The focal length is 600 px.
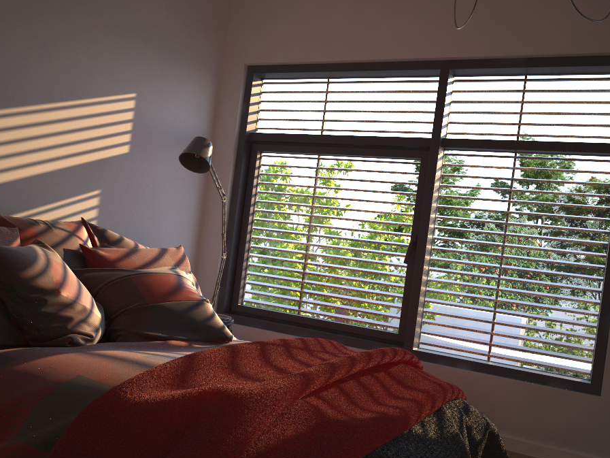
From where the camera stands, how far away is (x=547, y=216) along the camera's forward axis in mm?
3709

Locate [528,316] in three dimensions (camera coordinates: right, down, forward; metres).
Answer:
(1.38, 0.54, 3.70)

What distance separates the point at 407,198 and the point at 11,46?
251cm

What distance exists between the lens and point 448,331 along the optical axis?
12.8ft

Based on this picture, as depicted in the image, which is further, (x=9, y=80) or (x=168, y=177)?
(x=168, y=177)

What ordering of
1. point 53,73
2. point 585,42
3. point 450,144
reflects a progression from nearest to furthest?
1. point 53,73
2. point 585,42
3. point 450,144

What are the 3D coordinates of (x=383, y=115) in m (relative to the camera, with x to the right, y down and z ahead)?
(0.54, -0.79, 4.24)

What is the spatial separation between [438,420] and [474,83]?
96.5 inches

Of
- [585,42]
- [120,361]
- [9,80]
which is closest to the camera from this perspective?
[120,361]

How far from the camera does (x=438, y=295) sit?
156 inches

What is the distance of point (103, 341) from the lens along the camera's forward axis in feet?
8.79

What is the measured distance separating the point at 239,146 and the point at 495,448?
2.83 metres

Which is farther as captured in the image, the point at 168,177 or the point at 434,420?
the point at 168,177

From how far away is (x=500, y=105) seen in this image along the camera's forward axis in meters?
3.90

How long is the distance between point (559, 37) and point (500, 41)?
0.33 m

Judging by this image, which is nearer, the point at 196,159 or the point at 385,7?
the point at 196,159

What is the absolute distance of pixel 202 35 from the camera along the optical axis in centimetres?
440

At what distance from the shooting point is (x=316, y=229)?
4.38 meters

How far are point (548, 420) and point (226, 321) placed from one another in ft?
6.77

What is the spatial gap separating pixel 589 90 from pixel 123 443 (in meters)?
3.37

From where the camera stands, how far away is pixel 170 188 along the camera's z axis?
4227 millimetres

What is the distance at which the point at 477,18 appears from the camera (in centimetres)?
384

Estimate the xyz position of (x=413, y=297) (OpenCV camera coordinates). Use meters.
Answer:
(0.71, 0.45, 3.89)
